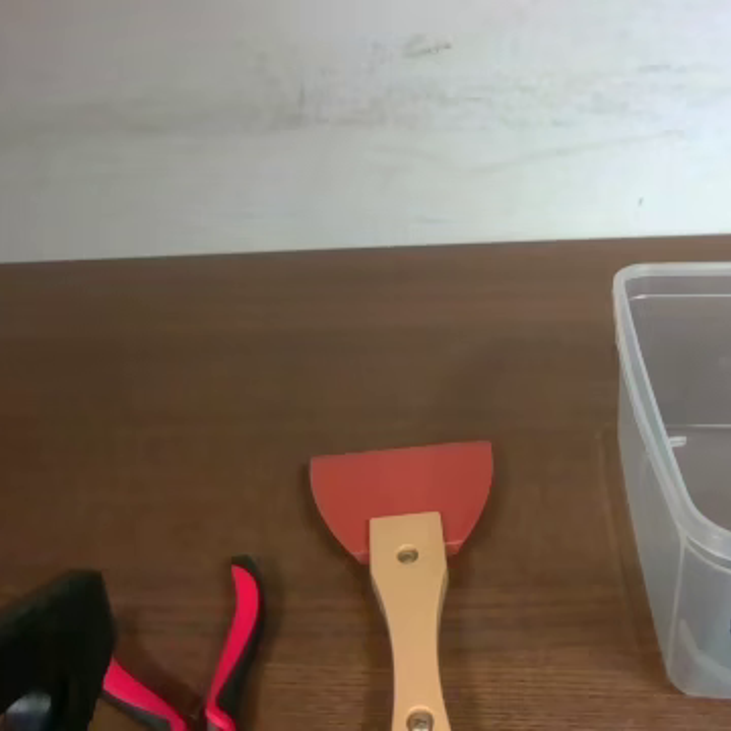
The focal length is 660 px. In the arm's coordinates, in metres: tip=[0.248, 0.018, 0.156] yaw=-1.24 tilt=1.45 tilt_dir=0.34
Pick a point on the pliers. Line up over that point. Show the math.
Pliers: pixel (126, 691)
Where the gripper would land: below the image
Gap right in the image ~ -0.125 m
Gap up in the image ~ 0.082 m
Image right, in the arm's axes = (cos(yaw), sin(yaw)) = (cos(-1.24), sin(-1.24)) = (0.325, -0.946)
Image up, in the arm's axes = (-sin(yaw), cos(yaw)) = (0.946, 0.325)
Move = gap right * image right + gap up * image up = -0.125 * (0.325, -0.946) + 0.082 * (0.946, 0.325) = (0.037, 0.145) m
Goal = tip + move = (0.248, 0.018) + (0.037, 0.145) = (0.285, 0.163) m
Length of the move = sqrt(0.037**2 + 0.145**2) = 0.150 m
Lined up already (within 0.02 m)? 0.150 >= 0.02, so no
